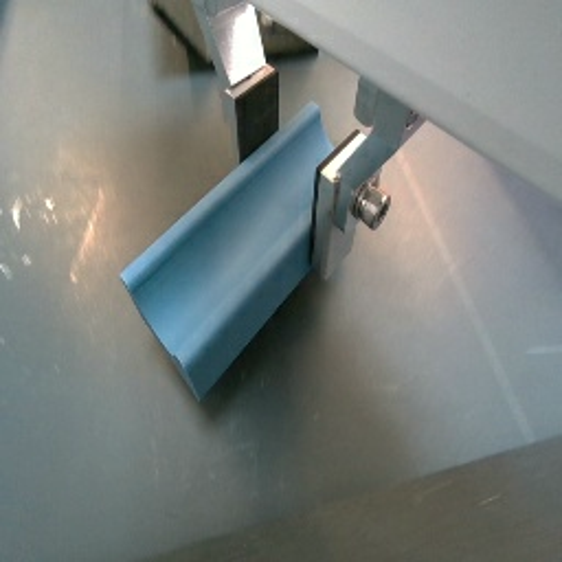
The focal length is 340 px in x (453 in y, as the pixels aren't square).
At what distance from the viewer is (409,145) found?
0.201 m

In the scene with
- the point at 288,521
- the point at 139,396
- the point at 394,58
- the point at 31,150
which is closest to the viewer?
the point at 394,58

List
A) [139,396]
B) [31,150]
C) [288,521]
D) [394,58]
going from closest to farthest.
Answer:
[394,58], [288,521], [139,396], [31,150]

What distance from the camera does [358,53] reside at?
0.242 ft

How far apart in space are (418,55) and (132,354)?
13.0 cm

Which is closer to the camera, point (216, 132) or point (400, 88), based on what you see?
point (400, 88)

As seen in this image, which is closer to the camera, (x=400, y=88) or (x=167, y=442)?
(x=400, y=88)

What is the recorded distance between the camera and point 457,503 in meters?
0.106

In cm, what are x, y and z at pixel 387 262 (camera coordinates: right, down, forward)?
(5.5, -0.7, 16.6)

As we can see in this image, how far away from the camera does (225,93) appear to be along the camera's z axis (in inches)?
5.49

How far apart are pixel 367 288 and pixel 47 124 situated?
0.199m

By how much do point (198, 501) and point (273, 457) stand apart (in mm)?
29

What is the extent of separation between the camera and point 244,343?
139 mm

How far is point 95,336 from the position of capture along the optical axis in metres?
0.146

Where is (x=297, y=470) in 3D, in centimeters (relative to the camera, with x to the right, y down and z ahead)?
(0.8, 5.2, 12.6)

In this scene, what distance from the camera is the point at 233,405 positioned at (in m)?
0.135

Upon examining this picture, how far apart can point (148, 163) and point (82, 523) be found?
13.4cm

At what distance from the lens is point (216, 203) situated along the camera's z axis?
13.4 centimetres

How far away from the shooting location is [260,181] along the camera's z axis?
0.146 meters

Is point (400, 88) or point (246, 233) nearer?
point (400, 88)

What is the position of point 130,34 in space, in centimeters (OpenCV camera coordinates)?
(-10.4, -13.4, 24.5)

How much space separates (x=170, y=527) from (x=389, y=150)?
0.126m

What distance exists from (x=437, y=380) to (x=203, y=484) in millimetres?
98
